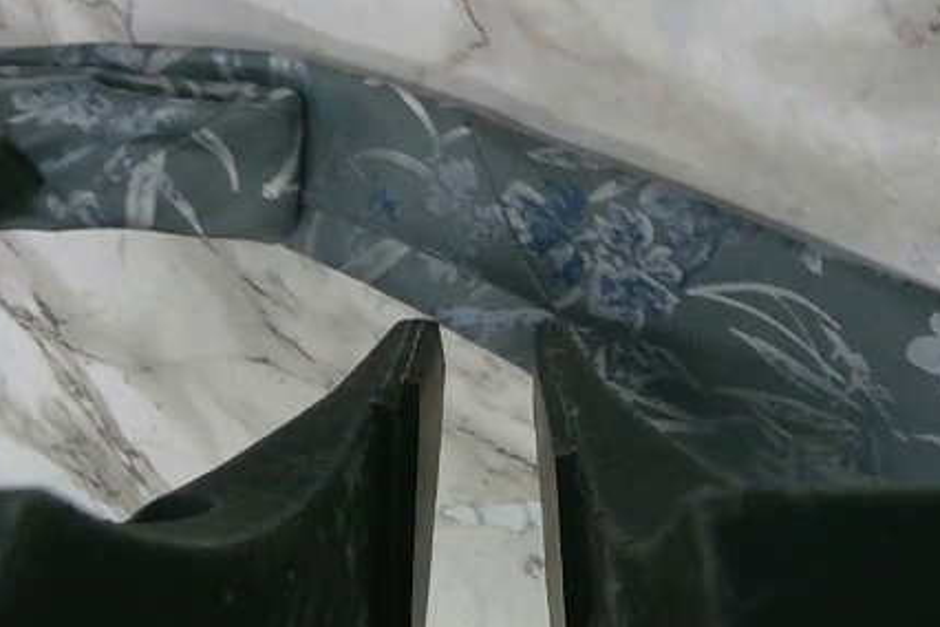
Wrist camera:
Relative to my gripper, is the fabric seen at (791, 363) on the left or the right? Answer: right
